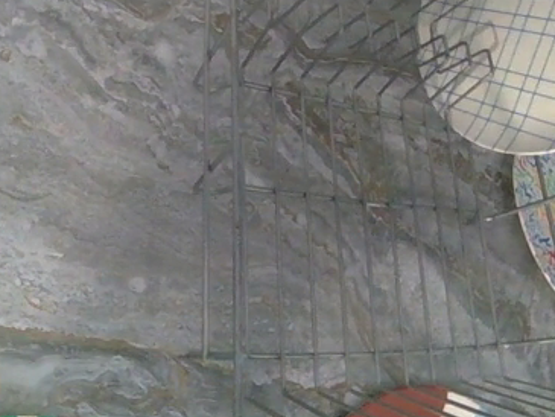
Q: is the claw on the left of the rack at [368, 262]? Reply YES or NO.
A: YES
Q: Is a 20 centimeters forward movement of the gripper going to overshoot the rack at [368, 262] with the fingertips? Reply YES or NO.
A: NO
